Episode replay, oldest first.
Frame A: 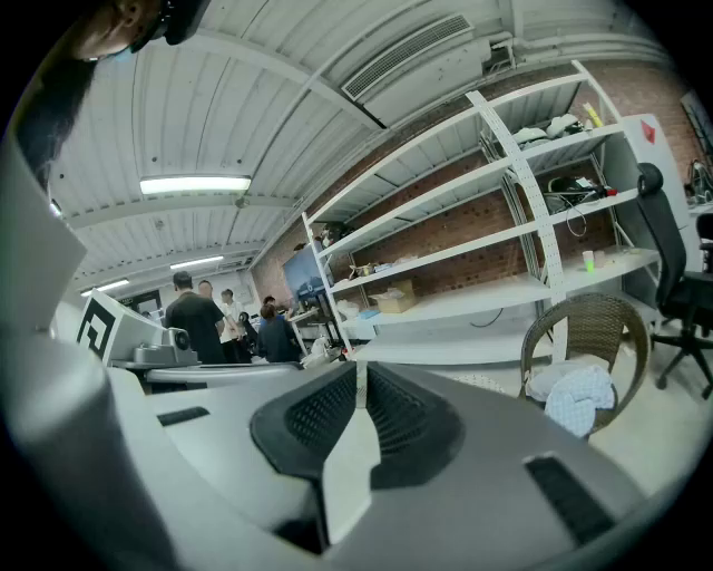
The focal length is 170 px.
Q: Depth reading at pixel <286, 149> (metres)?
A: 1.72 m
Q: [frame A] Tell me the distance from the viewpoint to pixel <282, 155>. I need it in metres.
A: 1.80 m
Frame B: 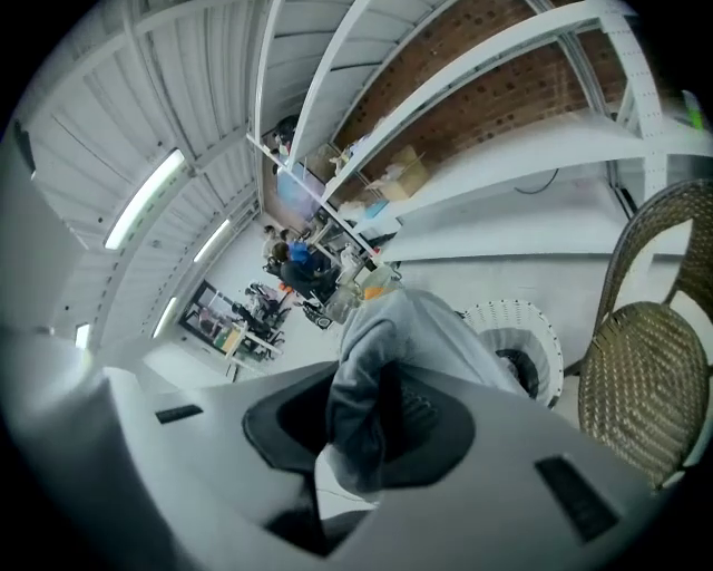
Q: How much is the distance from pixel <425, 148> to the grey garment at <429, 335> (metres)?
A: 1.57 m
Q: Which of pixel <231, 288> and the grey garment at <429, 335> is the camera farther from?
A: pixel <231, 288>
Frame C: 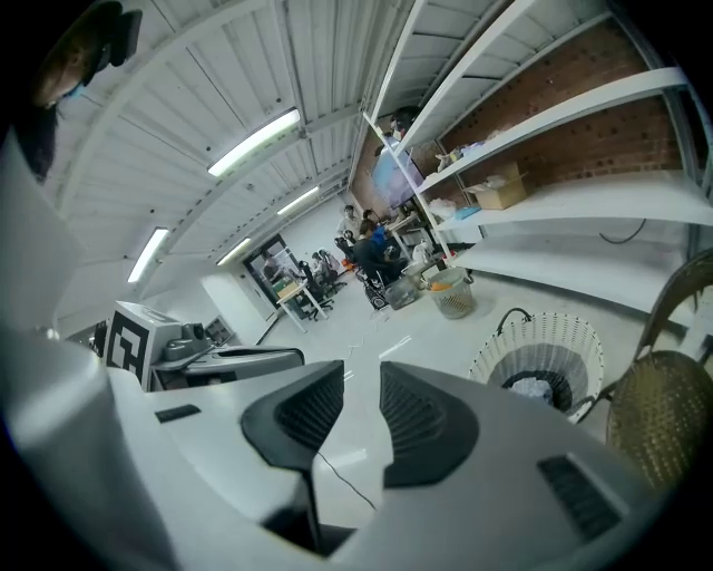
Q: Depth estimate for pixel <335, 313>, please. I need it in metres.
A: 3.02 m
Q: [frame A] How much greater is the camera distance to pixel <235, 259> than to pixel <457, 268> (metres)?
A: 2.54 m
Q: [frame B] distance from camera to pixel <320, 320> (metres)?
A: 1.91 m
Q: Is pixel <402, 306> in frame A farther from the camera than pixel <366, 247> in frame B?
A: no
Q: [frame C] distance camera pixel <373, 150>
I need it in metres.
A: 2.75 m
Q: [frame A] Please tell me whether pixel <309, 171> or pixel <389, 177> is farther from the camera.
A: pixel <309, 171>
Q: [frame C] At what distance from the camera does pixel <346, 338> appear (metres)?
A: 2.00 m
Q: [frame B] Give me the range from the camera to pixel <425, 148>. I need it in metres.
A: 1.11 m
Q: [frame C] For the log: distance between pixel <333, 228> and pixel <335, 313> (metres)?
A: 3.46 m
